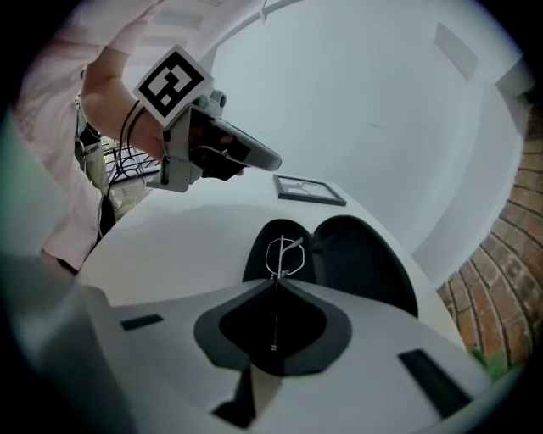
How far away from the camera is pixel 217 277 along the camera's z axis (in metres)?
0.131

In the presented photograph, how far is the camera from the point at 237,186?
1.088 ft

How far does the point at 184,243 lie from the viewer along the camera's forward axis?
0.157 meters

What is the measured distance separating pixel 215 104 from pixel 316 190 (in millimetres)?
349

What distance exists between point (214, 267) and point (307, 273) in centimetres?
11.7

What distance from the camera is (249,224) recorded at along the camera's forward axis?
0.719ft

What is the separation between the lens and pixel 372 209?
1.731 ft

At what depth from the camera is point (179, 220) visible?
0.190m

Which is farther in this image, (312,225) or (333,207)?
(333,207)

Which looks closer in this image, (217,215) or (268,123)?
(217,215)

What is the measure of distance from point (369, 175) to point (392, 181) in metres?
0.108

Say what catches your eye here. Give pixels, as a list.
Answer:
- glasses [286, 253]

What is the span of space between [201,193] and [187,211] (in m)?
0.074

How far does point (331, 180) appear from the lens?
2.071 ft

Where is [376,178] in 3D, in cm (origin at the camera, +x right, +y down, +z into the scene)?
(45.4, -16.8, 47.7)

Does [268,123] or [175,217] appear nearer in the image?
[175,217]

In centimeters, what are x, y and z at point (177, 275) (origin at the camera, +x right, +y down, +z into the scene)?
(-11.4, 6.9, 11.9)

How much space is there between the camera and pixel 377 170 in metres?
0.463
